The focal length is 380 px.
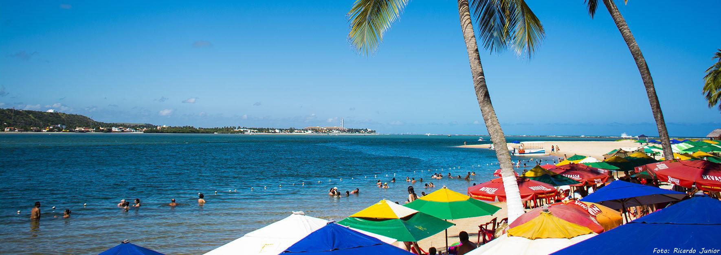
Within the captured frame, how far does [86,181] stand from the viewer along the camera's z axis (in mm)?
30297

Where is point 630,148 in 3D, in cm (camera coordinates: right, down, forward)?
(3546, 278, 4994)

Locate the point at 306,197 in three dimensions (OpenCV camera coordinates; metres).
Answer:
(-3.30, 4.28, 23.11)

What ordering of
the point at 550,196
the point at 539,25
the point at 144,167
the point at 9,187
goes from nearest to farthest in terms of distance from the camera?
the point at 539,25 → the point at 550,196 → the point at 9,187 → the point at 144,167

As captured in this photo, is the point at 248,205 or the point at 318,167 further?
the point at 318,167

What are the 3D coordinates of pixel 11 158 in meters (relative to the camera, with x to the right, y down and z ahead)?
(-48.59, 4.25, 53.00)

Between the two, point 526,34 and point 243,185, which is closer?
point 526,34

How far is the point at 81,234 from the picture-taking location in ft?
46.4

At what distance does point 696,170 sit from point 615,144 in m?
81.1

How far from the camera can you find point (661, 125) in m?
11.3

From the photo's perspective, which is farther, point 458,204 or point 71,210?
point 71,210

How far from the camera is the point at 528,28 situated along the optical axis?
810 cm

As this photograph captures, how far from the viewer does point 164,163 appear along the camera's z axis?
157ft

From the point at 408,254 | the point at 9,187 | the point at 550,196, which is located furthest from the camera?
the point at 9,187

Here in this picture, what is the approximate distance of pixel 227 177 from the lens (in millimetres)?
34375

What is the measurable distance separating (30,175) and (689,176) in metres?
44.9

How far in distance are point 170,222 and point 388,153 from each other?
5940 centimetres

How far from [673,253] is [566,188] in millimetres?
15505

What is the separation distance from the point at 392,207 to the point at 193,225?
35.6 ft

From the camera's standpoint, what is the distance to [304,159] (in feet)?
191

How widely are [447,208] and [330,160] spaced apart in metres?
46.6

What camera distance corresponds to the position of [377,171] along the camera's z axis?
40688 mm

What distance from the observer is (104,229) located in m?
15.1
